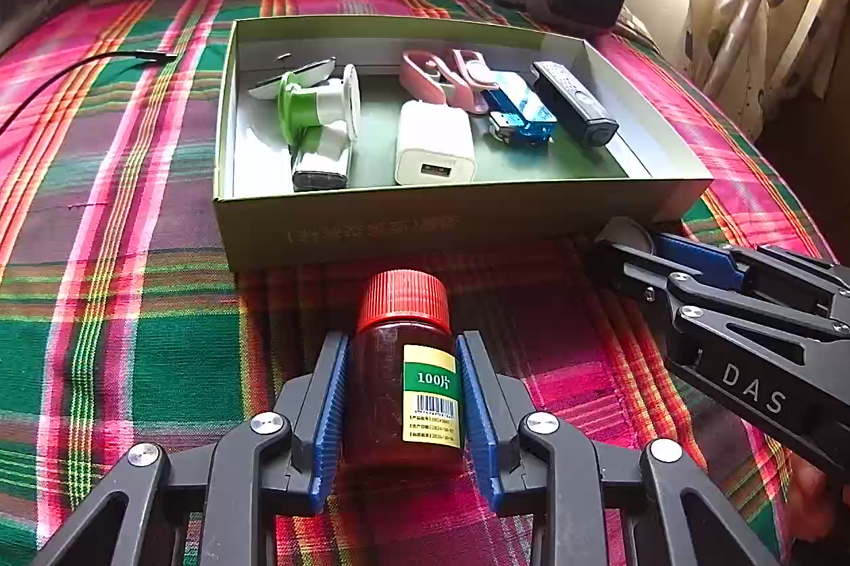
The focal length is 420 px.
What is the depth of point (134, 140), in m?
0.176
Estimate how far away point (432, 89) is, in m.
0.210
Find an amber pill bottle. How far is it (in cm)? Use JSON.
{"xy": [402, 386], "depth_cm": 9.4}
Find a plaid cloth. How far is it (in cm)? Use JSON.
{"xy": [57, 313], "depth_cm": 11.3}
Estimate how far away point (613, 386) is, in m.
0.134
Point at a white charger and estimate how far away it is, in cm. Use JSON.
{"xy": [436, 150], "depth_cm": 16.5}
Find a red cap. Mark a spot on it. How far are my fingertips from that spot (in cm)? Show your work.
Where the fingertips would meet: at (398, 345), depth: about 13.1 cm
Red cap: at (402, 294), depth: about 11.4 cm
Ahead = object depth - fingertip depth = 11.4 - 13.1 = -1.7 cm
Right of the fingertips: about 0.1 cm
Down from the fingertips: about -1.9 cm
Total distance = sqrt(ahead^2 + right^2 + down^2) = sqrt((-1.7)^2 + 0.1^2 + (-1.9)^2) = 2.6 cm
